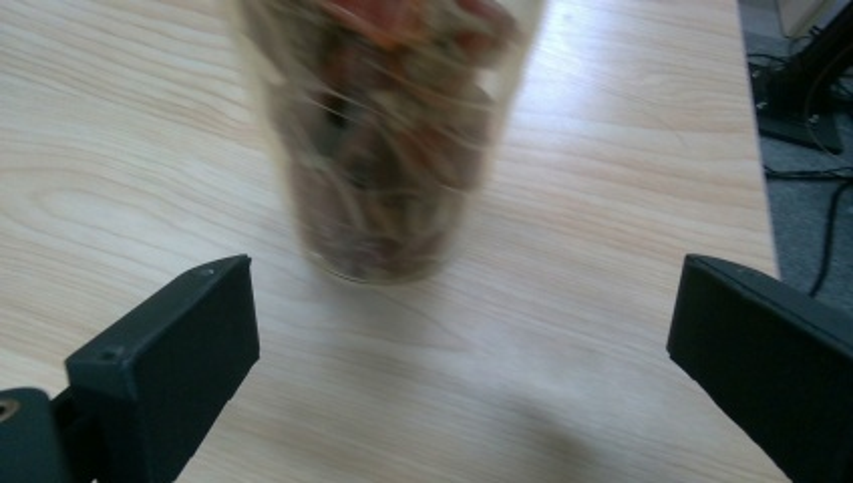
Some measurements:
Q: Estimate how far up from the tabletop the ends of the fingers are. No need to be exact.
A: 3 cm
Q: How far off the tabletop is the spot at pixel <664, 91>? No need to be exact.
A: 0 cm
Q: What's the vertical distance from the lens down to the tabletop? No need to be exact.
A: 13 cm
